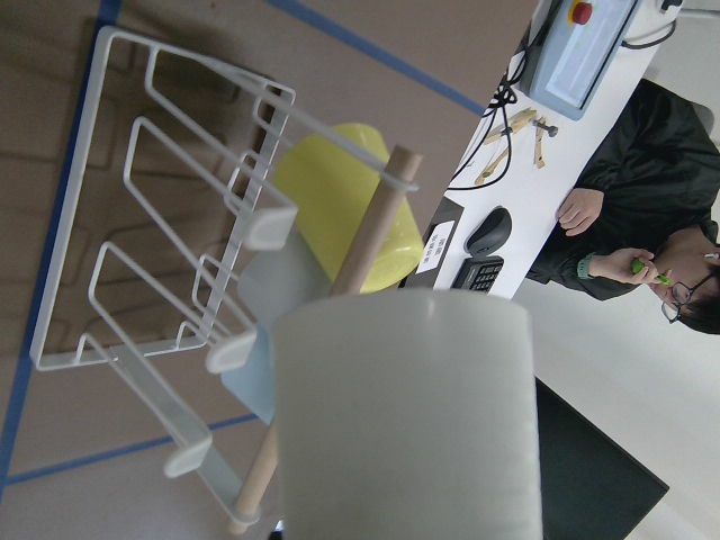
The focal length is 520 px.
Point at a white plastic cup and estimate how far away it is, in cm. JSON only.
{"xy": [406, 416], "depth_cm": 9.0}
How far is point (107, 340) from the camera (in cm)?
38.9
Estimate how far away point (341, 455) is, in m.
0.095
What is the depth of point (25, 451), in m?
0.393
